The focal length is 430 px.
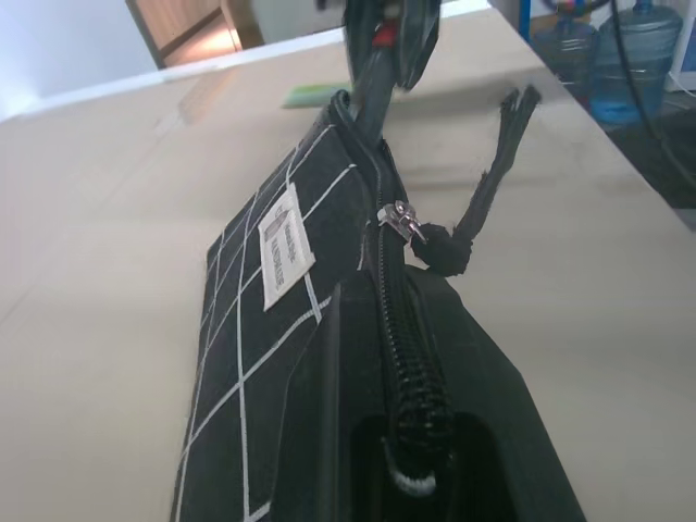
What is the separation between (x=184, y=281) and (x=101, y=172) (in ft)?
0.858

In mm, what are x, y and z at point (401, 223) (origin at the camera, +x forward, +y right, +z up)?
(101, 13, 9)

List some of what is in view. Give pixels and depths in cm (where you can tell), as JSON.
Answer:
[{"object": "light green highlighter", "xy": [317, 95]}, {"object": "small white label", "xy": [285, 233], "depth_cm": 16.8}]

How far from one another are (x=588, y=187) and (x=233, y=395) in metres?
0.213

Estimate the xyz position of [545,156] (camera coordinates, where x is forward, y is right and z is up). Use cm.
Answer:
(26.5, 12.2, 6.5)

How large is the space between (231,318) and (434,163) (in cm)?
16.6

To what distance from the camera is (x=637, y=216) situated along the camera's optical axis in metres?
0.214

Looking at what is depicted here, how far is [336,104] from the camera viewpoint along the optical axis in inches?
6.89

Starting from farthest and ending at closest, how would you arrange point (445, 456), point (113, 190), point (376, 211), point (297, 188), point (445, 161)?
point (113, 190) → point (445, 161) → point (297, 188) → point (376, 211) → point (445, 456)

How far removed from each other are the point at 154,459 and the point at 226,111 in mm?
409

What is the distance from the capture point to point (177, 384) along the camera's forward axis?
0.672 feet

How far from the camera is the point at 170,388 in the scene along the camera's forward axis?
0.204 metres

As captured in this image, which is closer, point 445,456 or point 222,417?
point 445,456

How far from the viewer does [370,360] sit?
0.212 ft

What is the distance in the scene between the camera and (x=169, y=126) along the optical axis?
0.502m

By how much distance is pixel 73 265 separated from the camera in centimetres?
31.7

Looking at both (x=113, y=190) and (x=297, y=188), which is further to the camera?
(x=113, y=190)

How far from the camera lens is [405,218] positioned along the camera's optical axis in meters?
0.104
